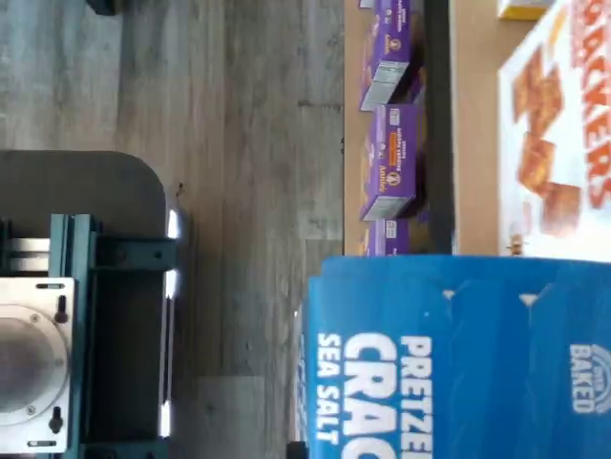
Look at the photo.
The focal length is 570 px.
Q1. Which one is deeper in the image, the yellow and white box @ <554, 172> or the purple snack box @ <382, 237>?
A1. I think the purple snack box.

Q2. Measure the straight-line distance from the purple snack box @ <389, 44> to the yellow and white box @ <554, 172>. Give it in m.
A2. Approximately 0.621 m.

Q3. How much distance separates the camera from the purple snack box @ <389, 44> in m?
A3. Somewhere near 0.842 m.

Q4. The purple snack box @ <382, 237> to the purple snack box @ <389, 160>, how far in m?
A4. approx 0.111 m

